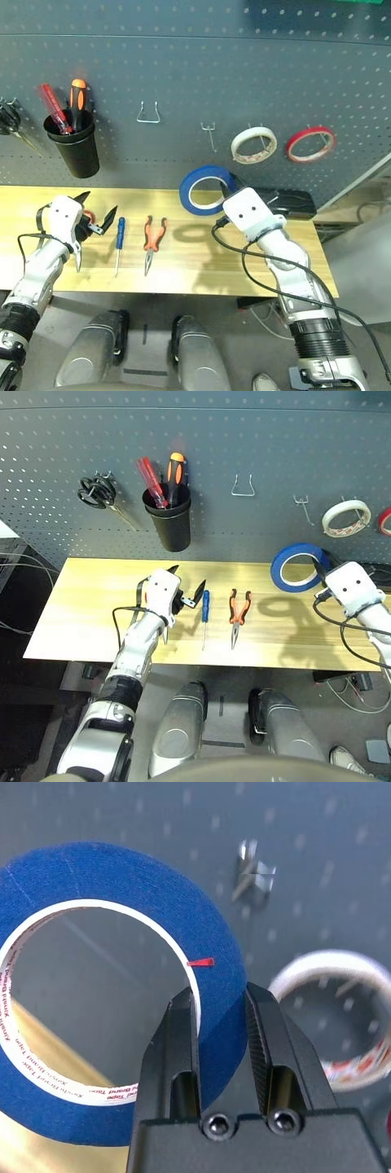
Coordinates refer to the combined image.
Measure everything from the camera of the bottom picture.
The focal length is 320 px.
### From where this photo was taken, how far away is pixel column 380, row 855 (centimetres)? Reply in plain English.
The estimated depth of pixel column 380, row 855 from the camera is 19.9 centimetres.

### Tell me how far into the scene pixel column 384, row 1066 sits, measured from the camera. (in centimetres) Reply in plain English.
The range from the camera to pixel column 384, row 1066 is 24.7 centimetres.

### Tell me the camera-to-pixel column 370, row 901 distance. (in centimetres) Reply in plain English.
From the lens, pixel column 370, row 901 is about 21.0 centimetres away.

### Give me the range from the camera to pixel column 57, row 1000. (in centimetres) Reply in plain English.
The depth of pixel column 57, row 1000 is 34.7 centimetres.

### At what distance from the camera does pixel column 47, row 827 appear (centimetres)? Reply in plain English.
Seen from the camera, pixel column 47, row 827 lies at a depth of 25.9 centimetres.

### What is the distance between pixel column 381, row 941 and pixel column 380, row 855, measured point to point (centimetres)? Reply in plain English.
The Euclidean distance from pixel column 381, row 941 to pixel column 380, row 855 measures 5.7 centimetres.

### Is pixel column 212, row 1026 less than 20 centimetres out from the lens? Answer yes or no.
yes

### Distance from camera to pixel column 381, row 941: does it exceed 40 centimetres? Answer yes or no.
no

